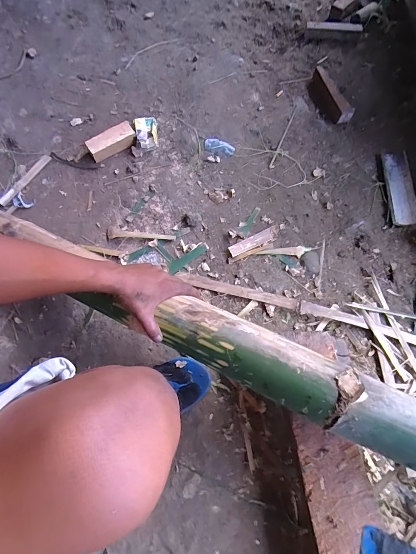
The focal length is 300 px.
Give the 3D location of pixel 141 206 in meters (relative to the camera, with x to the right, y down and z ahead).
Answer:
(-0.171, -0.182, 0.771)

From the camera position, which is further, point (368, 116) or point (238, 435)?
point (368, 116)

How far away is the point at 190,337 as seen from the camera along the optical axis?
0.475 m

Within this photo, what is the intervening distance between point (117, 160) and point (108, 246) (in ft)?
0.867

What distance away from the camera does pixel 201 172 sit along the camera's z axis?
2.709 feet

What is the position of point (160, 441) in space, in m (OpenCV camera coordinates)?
(-0.032, 0.113, 0.206)

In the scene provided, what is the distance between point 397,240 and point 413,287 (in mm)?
130

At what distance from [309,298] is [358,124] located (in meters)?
0.629

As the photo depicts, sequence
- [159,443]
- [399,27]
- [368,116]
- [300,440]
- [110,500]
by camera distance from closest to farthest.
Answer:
[110,500]
[159,443]
[300,440]
[368,116]
[399,27]

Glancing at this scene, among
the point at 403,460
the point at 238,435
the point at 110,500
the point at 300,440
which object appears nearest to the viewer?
the point at 110,500

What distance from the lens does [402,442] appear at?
38.9cm

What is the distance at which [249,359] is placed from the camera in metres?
0.447

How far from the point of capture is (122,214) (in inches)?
30.21

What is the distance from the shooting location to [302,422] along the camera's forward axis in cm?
49.7

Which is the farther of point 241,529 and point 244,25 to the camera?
point 244,25

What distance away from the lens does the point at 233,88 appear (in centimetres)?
95.4

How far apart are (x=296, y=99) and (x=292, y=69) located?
164mm

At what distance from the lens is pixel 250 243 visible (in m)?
0.754

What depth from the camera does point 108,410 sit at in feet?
0.638

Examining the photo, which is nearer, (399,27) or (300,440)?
(300,440)

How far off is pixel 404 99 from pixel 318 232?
621mm

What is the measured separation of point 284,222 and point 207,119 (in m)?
0.388

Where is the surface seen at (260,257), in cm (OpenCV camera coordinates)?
(13.0, -4.8, 74.1)
